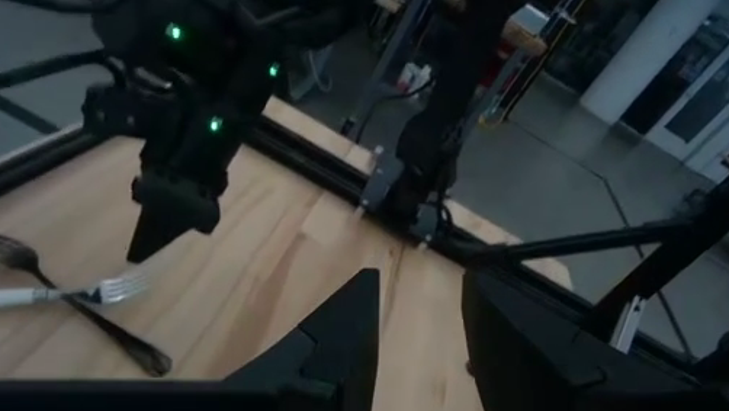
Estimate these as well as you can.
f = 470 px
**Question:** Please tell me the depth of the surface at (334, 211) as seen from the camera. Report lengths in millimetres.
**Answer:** 674 millimetres

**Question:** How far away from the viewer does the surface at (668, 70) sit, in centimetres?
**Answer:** 533.5 centimetres

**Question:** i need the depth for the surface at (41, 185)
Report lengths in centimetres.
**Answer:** 47.7 centimetres

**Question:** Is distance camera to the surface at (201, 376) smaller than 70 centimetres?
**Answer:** yep

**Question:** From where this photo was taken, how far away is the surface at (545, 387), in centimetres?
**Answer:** 6.4 centimetres

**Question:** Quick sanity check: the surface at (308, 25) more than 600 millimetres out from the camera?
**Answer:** nope

